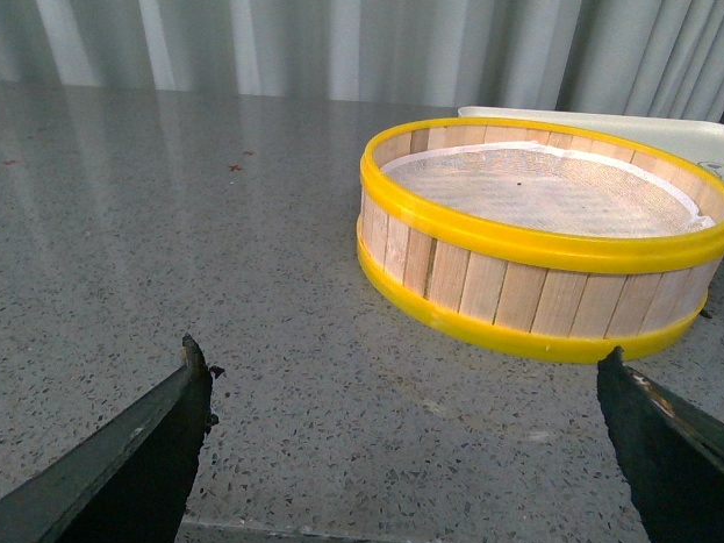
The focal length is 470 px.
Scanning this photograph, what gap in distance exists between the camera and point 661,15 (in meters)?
0.647

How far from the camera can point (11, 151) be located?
46.8 cm

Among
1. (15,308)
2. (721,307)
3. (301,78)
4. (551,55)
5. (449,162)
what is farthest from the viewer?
(301,78)

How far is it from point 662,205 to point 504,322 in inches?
7.07

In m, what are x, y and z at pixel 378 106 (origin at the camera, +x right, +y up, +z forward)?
(0.026, 0.260, 0.735)

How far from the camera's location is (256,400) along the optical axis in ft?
0.653

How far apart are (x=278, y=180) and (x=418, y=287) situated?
0.750 ft

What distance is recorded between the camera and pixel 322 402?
7.85 inches

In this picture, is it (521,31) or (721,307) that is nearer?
(721,307)

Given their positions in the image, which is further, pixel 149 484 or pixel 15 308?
pixel 15 308

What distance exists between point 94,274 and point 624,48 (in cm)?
74.3

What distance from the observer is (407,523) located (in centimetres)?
15.6

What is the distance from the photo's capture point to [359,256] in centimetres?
29.9

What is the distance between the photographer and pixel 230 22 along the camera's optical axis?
697 mm

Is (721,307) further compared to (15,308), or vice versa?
(721,307)

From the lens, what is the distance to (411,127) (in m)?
0.354

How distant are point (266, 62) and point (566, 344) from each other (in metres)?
0.660

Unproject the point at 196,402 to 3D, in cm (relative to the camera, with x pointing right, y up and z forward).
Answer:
(-3.2, -2.5, 8.9)

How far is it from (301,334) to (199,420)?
0.488 feet

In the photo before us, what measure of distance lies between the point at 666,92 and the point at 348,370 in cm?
74.0

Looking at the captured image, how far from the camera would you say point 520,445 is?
18.5cm

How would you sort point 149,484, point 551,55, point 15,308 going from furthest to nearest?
point 551,55 → point 15,308 → point 149,484

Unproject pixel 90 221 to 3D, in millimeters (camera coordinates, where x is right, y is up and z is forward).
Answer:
(-201, 37, 339)
